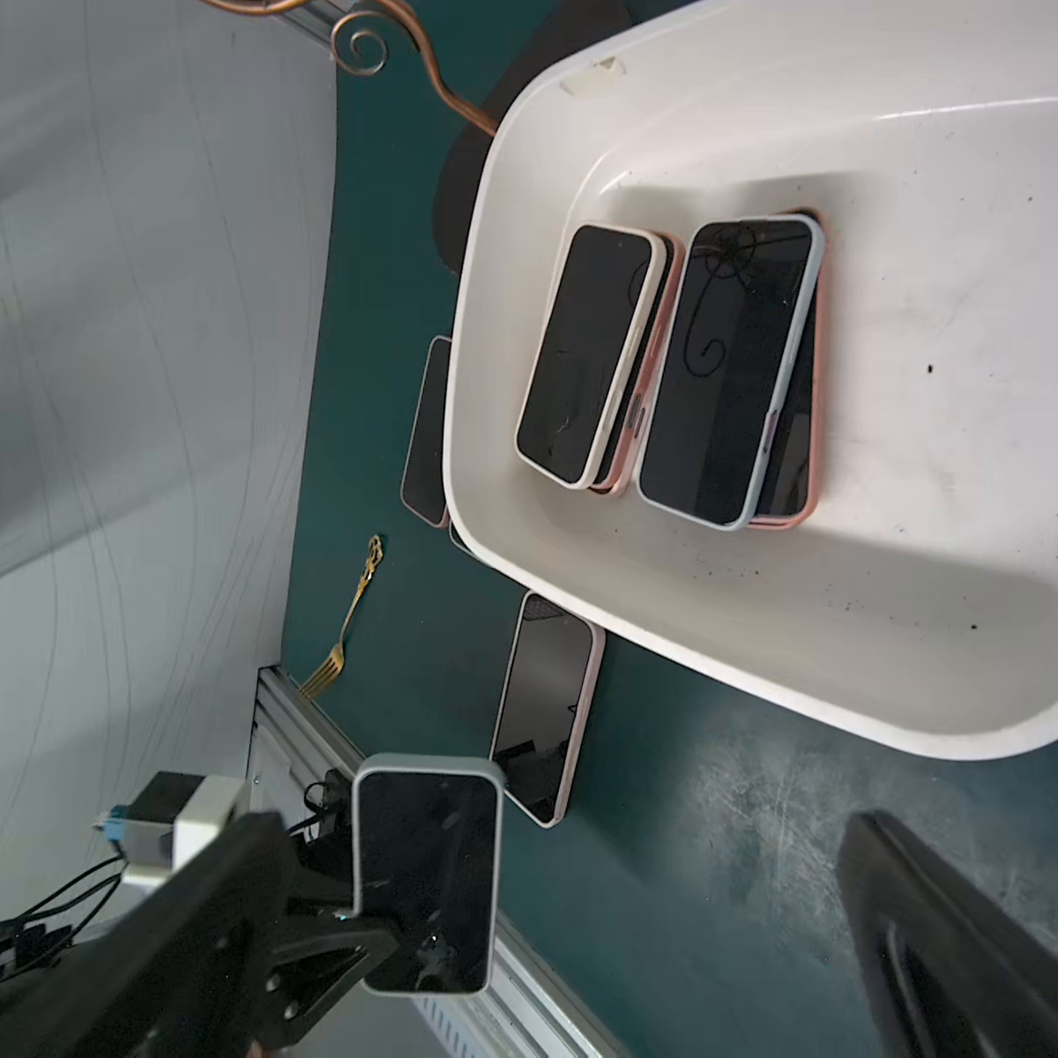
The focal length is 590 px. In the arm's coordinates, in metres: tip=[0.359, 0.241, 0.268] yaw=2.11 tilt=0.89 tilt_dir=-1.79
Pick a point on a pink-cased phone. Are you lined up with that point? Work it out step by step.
Pink-cased phone: at (617, 475)
Going straight down, the gripper lands at: (867, 694)
Offset right in the image ≈ -0.151 m
Offset up in the image ≈ 0.102 m
Image right, in the arm's axes = (cos(yaw), sin(yaw)) = (cos(2.11), sin(2.11)) = (-0.513, 0.858)
Image up, in the arm's axes = (-sin(yaw), cos(yaw)) = (-0.858, -0.513)
Move = offset right × image right + offset up × image up = -0.151 × (-0.513, 0.858) + 0.102 × (-0.858, -0.513) = (-0.010, -0.182) m
Target = tip + move = (0.359, 0.241) + (-0.010, -0.182) = (0.349, 0.059) m
Distance to move = √((-0.010)² + (-0.182)²) = 0.182 m
Lined up (within 0.02 m)? 0.182 ≥ 0.02, so no
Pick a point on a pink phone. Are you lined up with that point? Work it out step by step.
Pink phone: at (541, 711)
Going straight down, the gripper lands at: (867, 694)
Offset right in the image ≈ -0.235 m
Offset up in the image ≈ -0.050 m
Image right, in the arm's axes = (cos(yaw), sin(yaw)) = (cos(2.11), sin(2.11)) = (-0.513, 0.858)
Image up, in the arm's axes = (-sin(yaw), cos(yaw)) = (-0.858, -0.513)
Move = offset right × image right + offset up × image up = -0.235 × (-0.513, 0.858) + (-0.050) × (-0.858, -0.513) = (0.163, -0.176) m
Target = tip + move = (0.359, 0.241) + (0.163, -0.176) = (0.522, 0.065) m
Distance to move = √(0.163² + (-0.176)²) = 0.240 m
Lined up (within 0.02 m)? 0.240 ≥ 0.02, so no
